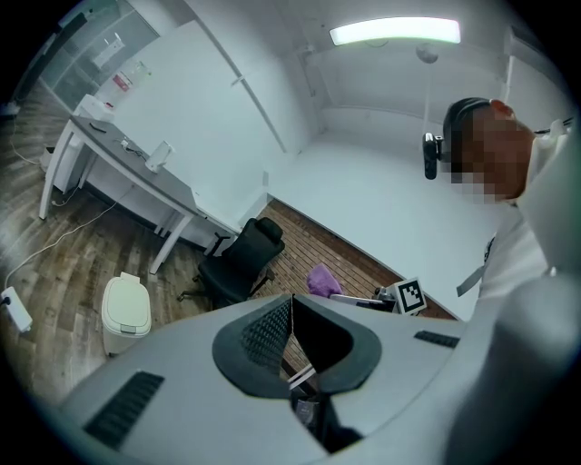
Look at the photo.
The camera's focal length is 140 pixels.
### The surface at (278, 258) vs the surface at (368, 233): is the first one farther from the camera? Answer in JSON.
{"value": true}

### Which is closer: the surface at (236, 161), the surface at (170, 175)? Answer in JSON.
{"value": "surface at (170, 175)"}

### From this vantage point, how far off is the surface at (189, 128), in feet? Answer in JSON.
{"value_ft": 3.6}

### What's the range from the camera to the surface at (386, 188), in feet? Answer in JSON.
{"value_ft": 4.3}

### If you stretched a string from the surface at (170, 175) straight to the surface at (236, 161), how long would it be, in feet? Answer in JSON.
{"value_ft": 2.8}

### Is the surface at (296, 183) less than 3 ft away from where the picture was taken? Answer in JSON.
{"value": false}

